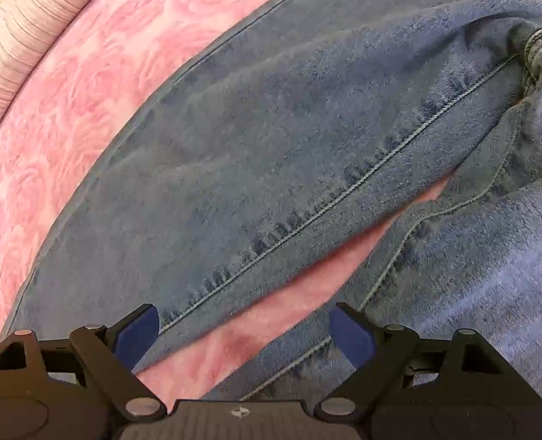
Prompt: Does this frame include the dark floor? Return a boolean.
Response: False

Prompt: Identify the one closer to the camera: the spot at pixel (x=456, y=20) or the spot at pixel (x=20, y=29).
Response: That's the spot at pixel (x=456, y=20).

Prompt: Give me the depth of the pink rose-patterned bedspread at pixel (x=77, y=83). (in m)
Response: Close to 0.390 metres.

Prompt: Is the spot at pixel (x=69, y=251) set back farther from the camera than the spot at pixel (x=451, y=114)? Return a boolean.
Response: True

